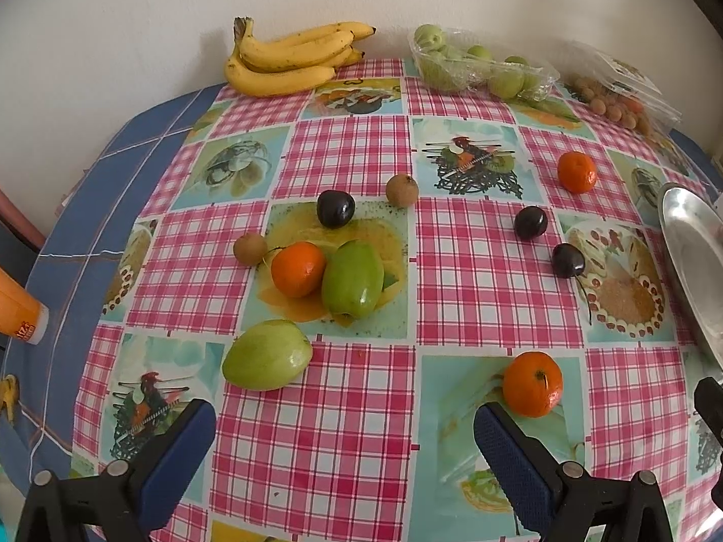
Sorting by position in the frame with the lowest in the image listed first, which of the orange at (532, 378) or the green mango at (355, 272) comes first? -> The orange
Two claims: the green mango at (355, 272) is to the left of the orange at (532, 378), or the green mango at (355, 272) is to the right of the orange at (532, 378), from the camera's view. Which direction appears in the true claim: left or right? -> Left
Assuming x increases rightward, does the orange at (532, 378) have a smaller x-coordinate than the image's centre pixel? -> No
